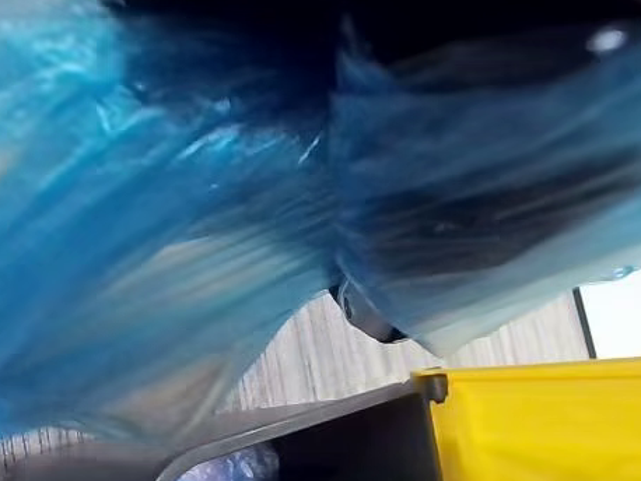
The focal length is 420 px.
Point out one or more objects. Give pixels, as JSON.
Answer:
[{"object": "bag", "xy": [128, 270]}]

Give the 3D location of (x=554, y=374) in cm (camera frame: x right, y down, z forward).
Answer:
(19.2, 11.0, 32.1)

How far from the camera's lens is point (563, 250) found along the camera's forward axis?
105 mm

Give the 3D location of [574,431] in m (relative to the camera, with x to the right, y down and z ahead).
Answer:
(0.202, 0.152, 0.308)

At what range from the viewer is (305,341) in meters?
0.777

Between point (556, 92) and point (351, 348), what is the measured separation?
2.665 ft

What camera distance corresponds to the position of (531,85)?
70 mm

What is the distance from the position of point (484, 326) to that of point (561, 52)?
0.189ft

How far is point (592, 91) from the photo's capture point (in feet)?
0.219

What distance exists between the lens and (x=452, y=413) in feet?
1.248

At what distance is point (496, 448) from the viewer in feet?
1.154

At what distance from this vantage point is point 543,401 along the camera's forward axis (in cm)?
32.7

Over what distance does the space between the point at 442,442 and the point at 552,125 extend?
15.06 inches

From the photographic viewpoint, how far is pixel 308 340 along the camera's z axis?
2.569 ft

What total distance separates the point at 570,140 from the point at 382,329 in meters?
0.072
